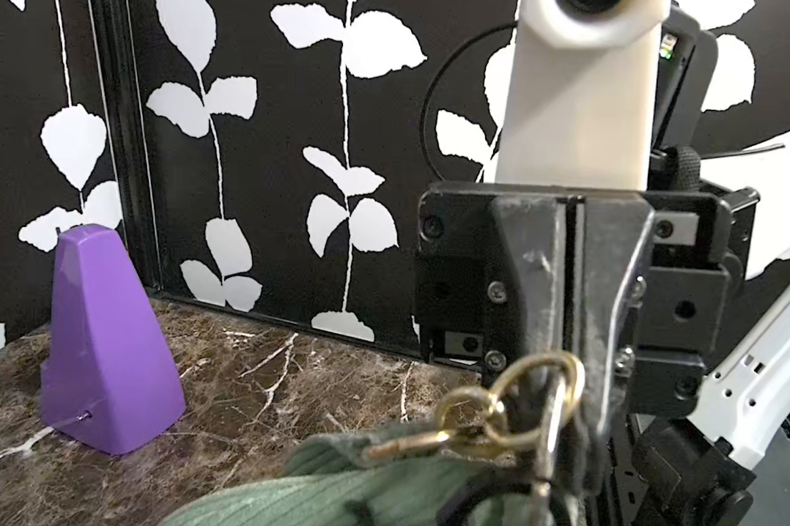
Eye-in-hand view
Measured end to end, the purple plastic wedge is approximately 18.3 cm.
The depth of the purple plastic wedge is 46.7 cm.
